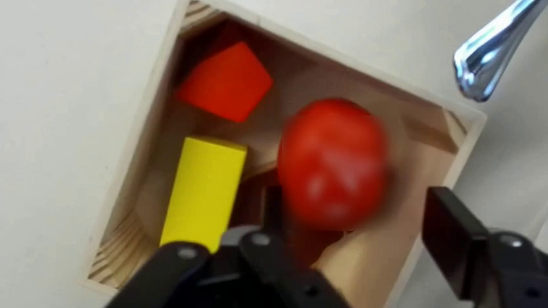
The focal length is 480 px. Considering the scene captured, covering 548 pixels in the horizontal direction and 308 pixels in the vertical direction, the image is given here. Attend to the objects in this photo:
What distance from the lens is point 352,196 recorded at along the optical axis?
209 mm

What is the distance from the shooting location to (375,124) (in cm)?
22.0

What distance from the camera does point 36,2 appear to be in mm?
241

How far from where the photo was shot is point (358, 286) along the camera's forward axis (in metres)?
0.249

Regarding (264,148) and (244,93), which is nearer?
(244,93)

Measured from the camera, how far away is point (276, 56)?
0.246 m

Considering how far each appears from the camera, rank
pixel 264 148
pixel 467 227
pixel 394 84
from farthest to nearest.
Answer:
1. pixel 264 148
2. pixel 394 84
3. pixel 467 227

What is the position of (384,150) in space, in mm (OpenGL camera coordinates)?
(51, 2, -219)

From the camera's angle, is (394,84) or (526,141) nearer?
(394,84)

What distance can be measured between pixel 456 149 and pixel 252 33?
0.108m

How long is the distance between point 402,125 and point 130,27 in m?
0.151

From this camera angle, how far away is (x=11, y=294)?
261 mm

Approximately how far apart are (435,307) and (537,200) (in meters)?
0.084

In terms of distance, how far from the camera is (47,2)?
24.1 centimetres

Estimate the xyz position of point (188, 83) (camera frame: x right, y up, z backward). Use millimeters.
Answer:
(-37, 30, -203)

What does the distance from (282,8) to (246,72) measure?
0.198 ft

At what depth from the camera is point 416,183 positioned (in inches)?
9.08

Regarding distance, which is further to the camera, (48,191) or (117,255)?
(48,191)

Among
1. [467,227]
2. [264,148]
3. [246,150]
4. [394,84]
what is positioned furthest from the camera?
[264,148]

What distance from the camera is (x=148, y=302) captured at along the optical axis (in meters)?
0.098

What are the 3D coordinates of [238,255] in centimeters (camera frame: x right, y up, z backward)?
(-0.9, -2.6, -12.1)

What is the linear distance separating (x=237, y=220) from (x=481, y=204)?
13.6 centimetres
